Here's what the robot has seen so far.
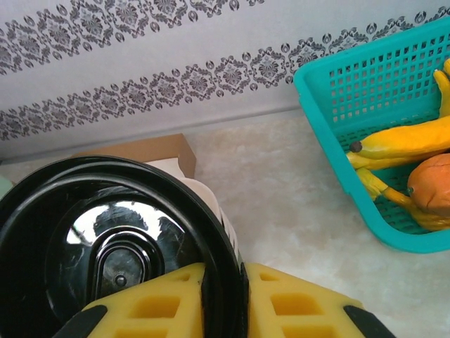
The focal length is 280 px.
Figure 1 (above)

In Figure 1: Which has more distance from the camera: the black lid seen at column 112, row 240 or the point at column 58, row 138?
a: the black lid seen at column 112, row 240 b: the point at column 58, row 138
b
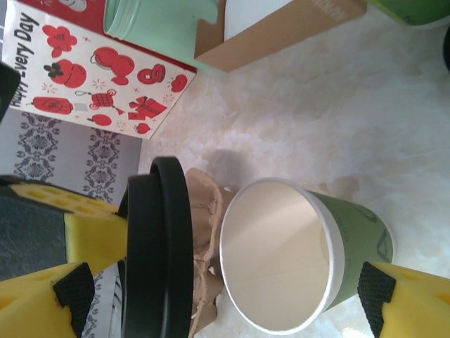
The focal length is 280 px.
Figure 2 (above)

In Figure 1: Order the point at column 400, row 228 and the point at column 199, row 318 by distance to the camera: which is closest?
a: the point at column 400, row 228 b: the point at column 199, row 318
b
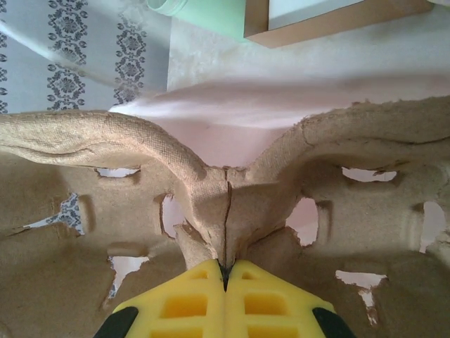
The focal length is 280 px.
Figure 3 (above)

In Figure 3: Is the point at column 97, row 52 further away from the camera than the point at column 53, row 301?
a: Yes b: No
a
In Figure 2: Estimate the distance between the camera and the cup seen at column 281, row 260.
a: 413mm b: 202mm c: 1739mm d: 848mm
b
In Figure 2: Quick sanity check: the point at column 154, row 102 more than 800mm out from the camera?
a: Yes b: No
b
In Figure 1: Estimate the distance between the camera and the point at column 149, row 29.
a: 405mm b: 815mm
a
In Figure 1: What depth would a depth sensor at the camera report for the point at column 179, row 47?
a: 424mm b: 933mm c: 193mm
a
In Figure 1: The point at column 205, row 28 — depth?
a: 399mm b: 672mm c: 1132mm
a
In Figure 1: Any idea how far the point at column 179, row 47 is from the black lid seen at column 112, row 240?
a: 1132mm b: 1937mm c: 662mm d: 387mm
d
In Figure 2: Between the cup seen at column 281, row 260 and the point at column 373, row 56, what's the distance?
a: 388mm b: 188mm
b
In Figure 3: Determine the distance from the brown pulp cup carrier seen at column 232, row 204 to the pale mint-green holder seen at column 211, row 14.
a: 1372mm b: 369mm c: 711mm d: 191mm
b
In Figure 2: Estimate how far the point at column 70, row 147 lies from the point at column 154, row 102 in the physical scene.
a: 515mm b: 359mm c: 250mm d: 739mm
c
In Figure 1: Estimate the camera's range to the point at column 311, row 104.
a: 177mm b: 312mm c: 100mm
b
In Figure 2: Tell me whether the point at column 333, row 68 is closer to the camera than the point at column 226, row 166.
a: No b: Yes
b
